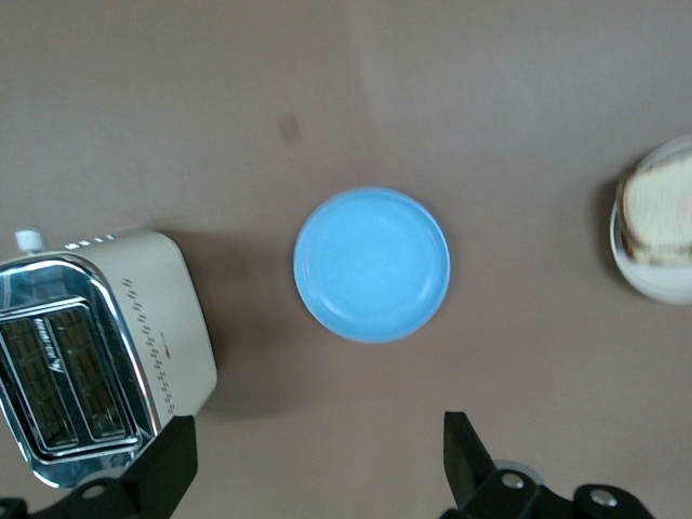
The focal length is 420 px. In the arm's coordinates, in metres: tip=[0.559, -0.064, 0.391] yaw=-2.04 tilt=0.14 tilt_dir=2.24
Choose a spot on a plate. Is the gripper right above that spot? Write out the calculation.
Plate: pixel (371, 256)
Where the gripper would land: (358, 247)
Gap right in the picture ≈ 0.016 m
Gap up in the picture ≈ -0.013 m
Picture right, in the arm's axes = (cos(yaw), sin(yaw)) = (cos(-2.04), sin(-2.04)) = (-0.452, -0.892)
Picture up, in the arm's axes = (-sin(yaw), cos(yaw)) = (0.892, -0.452)
Move = gap right × picture right + gap up × picture up = 0.016 × (-0.452, -0.892) + (-0.013) × (0.892, -0.452) = (-0.019, -0.008) m
Goal = tip + move = (0.559, -0.064) + (-0.019, -0.008) = (0.540, -0.072) m
Length of the move = √((-0.019)² + (-0.008)²) = 0.021 m
Lined up (within 0.02 m)? 0.021 ≥ 0.02, so no
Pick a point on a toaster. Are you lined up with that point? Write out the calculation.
Toaster: pixel (106, 357)
Where the gripper would land: (358, 247)
Gap right in the picture ≈ -0.242 m
Gap up in the picture ≈ -0.076 m
Picture right, in the arm's axes = (cos(yaw), sin(yaw)) = (cos(-2.04), sin(-2.04)) = (-0.452, -0.892)
Picture up, in the arm's axes = (-sin(yaw), cos(yaw)) = (0.892, -0.452)
Move = gap right × picture right + gap up × picture up = -0.242 × (-0.452, -0.892) + (-0.076) × (0.892, -0.452) = (0.042, 0.250) m
Goal = tip + move = (0.559, -0.064) + (0.042, 0.250) = (0.601, 0.186) m
Length of the move = √(0.042² + 0.250²) = 0.254 m
Lined up (within 0.02 m)? 0.254 ≥ 0.02, so no
